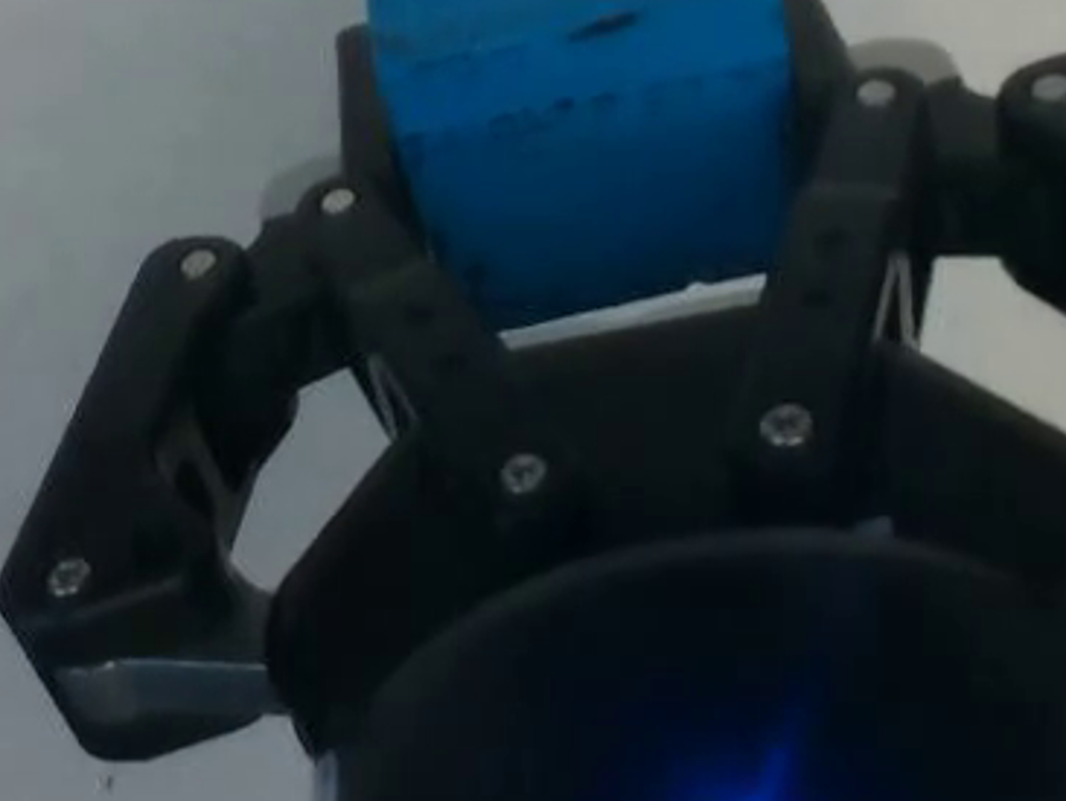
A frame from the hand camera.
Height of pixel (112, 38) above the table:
0.0 cm.
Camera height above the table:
41.2 cm.
